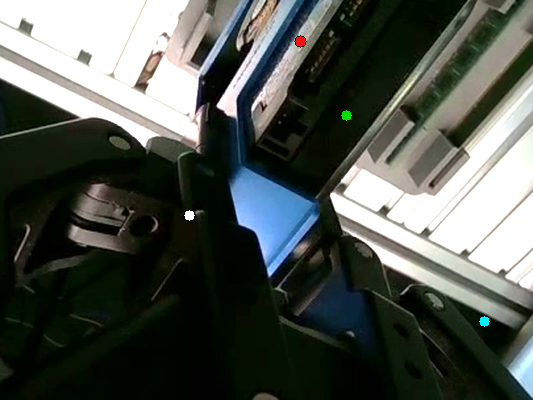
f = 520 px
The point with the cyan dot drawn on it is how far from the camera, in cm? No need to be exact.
approx. 47 cm

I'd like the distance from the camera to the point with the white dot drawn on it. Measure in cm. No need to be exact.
approx. 10 cm

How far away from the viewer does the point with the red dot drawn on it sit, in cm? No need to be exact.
approx. 13 cm

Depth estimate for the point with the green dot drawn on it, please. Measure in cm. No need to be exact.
approx. 13 cm

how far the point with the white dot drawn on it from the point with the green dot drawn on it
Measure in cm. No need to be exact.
approx. 5 cm

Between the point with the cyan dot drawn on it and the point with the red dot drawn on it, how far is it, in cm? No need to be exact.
approx. 41 cm

